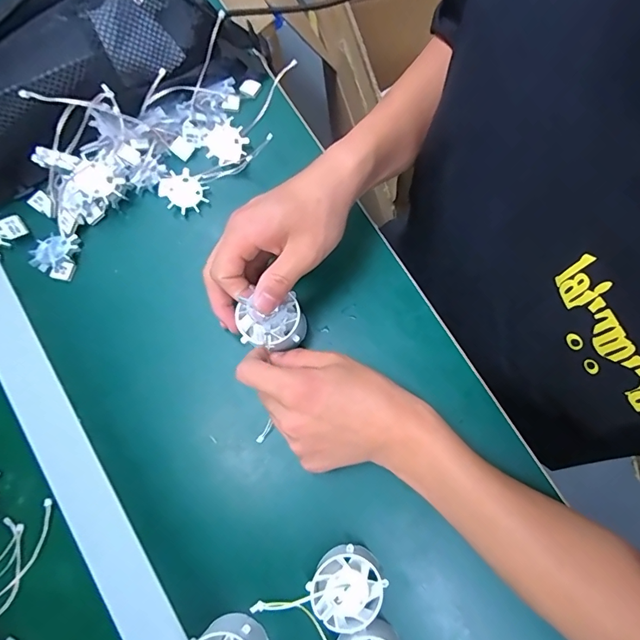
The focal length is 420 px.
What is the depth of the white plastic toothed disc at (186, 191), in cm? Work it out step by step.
Endpoints: (166, 176), (199, 211)
Real size ≈ 4.4 cm
Apparent size = √((199 - 166)² + (211 - 176)²) = 48 px
Distance from the camera = focal length · real size / apparent size = 420 · 4.4 / 48 = 38.5 cm
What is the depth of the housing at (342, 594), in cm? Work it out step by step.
Endpoints: (347, 544), (347, 633)
Real size ≈ 6.5 cm
Apparent size = 633 - 544 = 89 px
Distance from the camera = focal length · real size / apparent size = 420 · 6.5 / 89 = 30.7 cm
